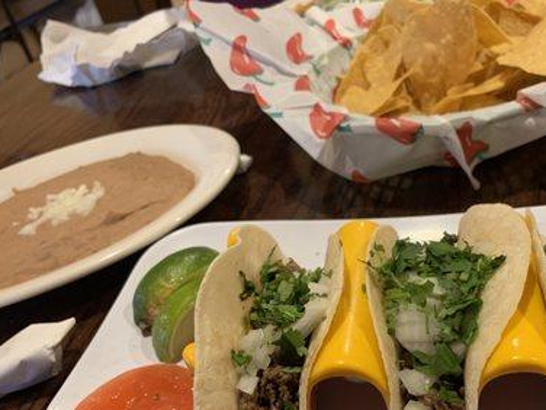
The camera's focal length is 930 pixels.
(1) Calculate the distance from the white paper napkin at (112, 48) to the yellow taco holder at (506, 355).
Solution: 56 centimeters.
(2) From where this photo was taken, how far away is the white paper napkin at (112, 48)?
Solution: 78 centimeters.
